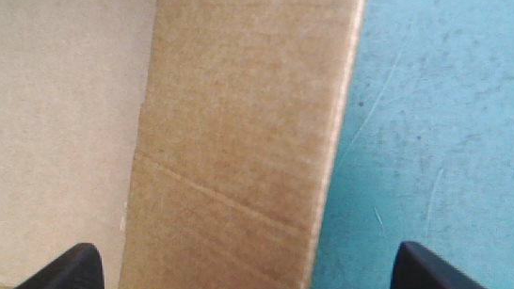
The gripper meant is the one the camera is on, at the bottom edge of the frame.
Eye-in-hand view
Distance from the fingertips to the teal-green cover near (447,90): 15.1 cm.
